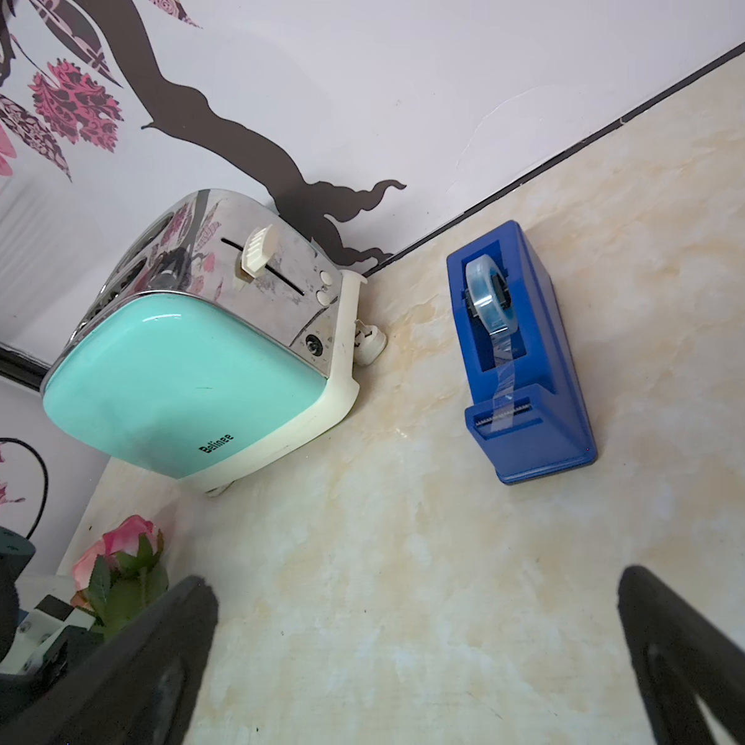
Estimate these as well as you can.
### Compared with the mint toaster at (196,387), which side edge of the frame is the tape roll at (488,293) closer to, right or left?
A) right
B) left
A

### If the tape roll at (488,293) slid into the mint toaster at (196,387), which way would the mint toaster at (196,387) get knocked from the camera's view, right or left?
A) right
B) left
B

